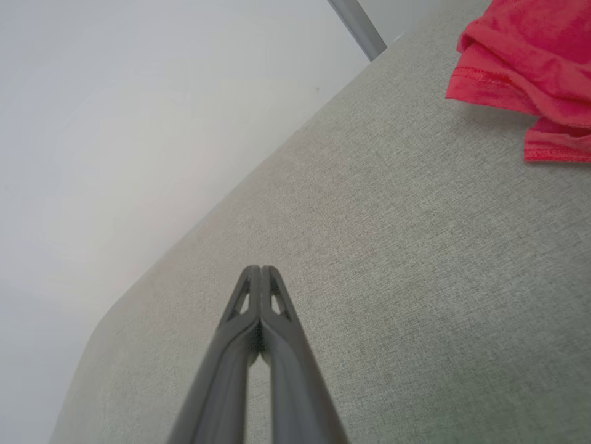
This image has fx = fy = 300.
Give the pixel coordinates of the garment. (559, 68)
